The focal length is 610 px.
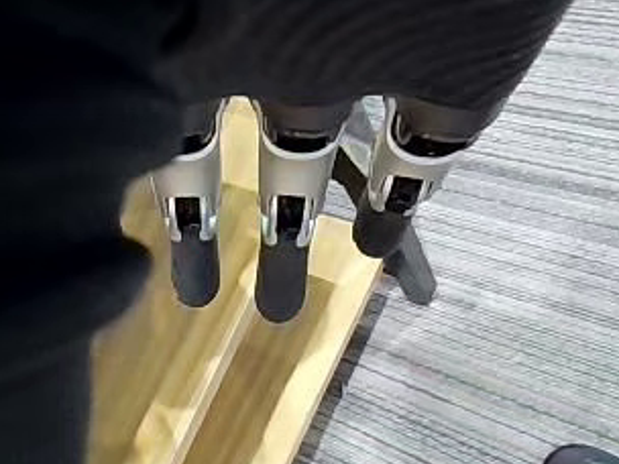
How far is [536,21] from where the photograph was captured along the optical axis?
3.06 inches

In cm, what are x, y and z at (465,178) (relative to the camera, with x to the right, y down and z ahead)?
(14.7, -4.8, 63.0)

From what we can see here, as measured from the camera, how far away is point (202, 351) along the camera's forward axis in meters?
0.35

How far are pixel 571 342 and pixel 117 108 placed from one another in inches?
21.67

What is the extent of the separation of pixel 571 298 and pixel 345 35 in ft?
1.76

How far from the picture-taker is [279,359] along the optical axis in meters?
0.51

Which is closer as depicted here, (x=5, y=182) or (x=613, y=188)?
(x=5, y=182)

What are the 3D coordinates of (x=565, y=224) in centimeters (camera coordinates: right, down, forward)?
(22.4, -0.2, 58.3)

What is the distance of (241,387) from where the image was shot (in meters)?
0.50

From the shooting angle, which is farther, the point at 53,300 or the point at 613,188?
the point at 613,188

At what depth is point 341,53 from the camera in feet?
0.24

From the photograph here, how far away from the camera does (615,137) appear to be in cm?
60.1

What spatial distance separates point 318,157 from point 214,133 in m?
0.03

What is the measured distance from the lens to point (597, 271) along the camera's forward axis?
55.8cm

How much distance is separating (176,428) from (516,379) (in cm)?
32.6

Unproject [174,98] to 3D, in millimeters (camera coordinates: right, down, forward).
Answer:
(-14, -13, 64)

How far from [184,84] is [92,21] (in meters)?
0.02

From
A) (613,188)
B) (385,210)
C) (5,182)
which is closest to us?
(5,182)

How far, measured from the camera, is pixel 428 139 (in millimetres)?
118

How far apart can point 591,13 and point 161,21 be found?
2.257 ft

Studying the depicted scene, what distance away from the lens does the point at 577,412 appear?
516mm

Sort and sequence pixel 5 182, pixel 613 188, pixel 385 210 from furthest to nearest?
pixel 613 188 → pixel 385 210 → pixel 5 182
